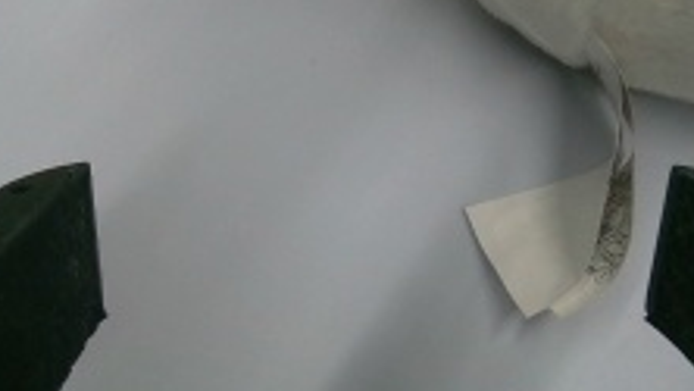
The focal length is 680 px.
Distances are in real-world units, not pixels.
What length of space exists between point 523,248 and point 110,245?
11.0 centimetres

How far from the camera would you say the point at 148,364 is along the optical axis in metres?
0.165

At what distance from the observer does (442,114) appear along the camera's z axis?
0.659 feet

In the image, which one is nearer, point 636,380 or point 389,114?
point 636,380

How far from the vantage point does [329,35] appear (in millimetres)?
207

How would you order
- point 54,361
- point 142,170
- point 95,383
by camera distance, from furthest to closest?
point 142,170
point 95,383
point 54,361

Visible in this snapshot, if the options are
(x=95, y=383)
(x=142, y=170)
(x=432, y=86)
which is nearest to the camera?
(x=95, y=383)

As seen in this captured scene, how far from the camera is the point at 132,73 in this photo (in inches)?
7.66

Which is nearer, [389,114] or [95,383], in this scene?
[95,383]

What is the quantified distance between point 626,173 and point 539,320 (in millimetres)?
44

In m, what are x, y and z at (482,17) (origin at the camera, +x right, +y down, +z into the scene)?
(0.043, -0.057, 0.216)

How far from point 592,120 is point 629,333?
0.206 ft

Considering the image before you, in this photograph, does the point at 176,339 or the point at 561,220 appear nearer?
the point at 176,339

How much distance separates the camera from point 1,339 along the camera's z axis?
72 millimetres

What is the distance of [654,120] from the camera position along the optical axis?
8.19 inches

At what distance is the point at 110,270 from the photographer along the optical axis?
0.173 m

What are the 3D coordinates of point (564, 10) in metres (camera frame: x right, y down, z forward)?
(0.053, -0.046, 0.167)

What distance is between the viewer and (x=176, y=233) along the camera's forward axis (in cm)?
17.8

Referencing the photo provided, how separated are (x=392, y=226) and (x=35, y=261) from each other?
118 millimetres

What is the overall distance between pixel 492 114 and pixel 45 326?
15.0 centimetres

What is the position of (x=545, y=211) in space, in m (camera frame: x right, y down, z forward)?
(0.055, 0.004, 0.192)

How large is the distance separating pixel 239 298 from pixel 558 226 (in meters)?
0.089

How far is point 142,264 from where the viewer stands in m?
0.174
